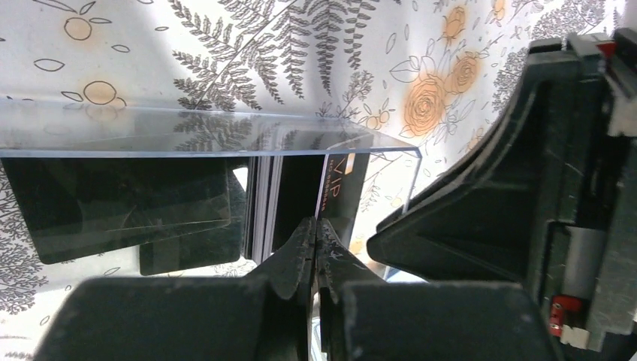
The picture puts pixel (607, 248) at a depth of 90 mm.
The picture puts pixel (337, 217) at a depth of 184 mm.
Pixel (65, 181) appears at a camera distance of 139 mm.
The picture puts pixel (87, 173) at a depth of 142 mm.
